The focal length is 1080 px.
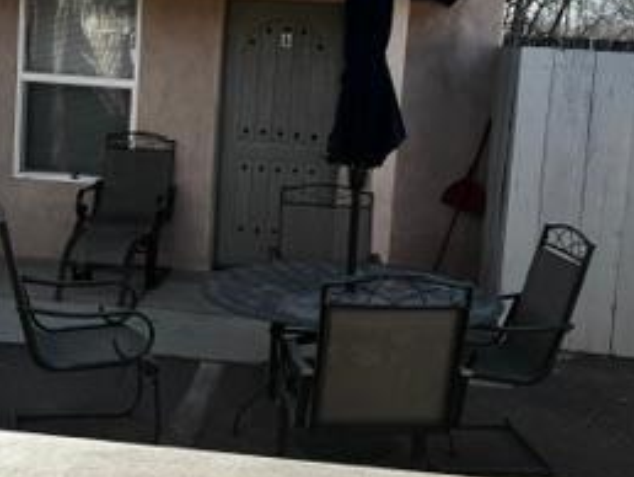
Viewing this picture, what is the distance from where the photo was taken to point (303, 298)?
5326 mm

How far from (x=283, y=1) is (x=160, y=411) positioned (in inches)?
161

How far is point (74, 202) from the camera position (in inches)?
332

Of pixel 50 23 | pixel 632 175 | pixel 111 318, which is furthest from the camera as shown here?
pixel 50 23

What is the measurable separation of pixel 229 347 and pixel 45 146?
287cm

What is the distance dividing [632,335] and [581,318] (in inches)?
13.4

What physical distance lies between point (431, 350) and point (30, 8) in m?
5.33

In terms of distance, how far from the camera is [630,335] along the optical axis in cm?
705

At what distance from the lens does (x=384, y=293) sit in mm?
5483

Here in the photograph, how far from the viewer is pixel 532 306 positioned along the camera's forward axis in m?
5.59

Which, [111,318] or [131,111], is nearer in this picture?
[111,318]

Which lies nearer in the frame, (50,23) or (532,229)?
(532,229)

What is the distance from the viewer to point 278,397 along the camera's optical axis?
4.86 meters

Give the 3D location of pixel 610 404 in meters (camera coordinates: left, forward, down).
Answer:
(-1.61, 6.15, 0.91)

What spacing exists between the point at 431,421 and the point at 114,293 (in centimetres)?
371

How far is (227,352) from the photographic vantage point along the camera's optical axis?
6.61m

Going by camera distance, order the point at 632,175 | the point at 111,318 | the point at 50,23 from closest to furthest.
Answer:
the point at 111,318 → the point at 632,175 → the point at 50,23

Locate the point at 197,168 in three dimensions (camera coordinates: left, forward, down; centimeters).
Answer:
(93, 834, -55)

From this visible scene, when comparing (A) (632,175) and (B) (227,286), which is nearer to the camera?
(B) (227,286)

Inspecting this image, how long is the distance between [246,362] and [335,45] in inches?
121

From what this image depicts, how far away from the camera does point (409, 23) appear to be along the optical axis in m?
8.40

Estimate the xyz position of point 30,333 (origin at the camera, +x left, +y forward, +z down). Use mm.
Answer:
(1240, 4652, 407)

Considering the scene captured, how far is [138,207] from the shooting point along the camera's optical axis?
317 inches
